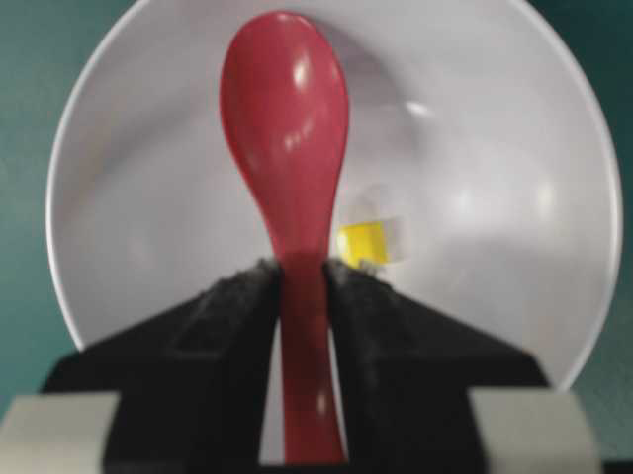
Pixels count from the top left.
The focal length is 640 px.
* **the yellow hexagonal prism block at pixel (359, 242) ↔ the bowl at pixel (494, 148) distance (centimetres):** 5.7
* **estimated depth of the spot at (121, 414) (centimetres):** 7.7
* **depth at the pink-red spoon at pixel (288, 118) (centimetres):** 16.8
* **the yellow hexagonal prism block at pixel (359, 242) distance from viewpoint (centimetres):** 23.1
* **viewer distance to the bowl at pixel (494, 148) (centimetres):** 20.5
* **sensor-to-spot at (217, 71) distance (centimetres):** 20.1
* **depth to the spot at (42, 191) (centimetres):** 26.1
